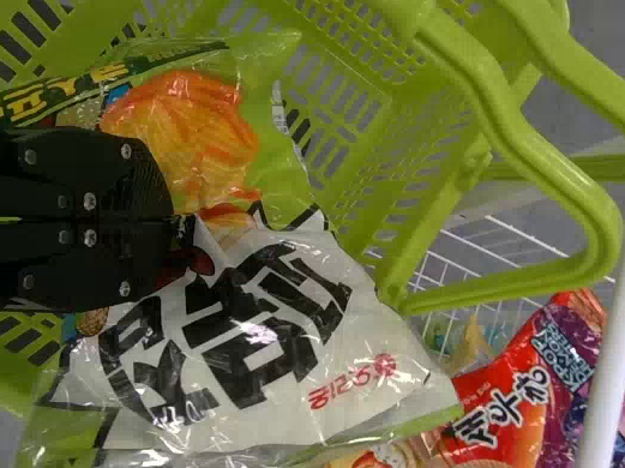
<question>Is pixel (451, 462) nearer the camera than pixel (576, 267), or is it the reverse?</question>
<answer>Pixel (576, 267).</answer>
<question>Is pixel (614, 85) nearer the camera than pixel (577, 293), or is it the reverse?</question>
<answer>Pixel (614, 85).</answer>
<question>Is pixel (262, 108) nearer the camera than pixel (488, 365), or is it the reverse?</question>
<answer>Pixel (262, 108).</answer>
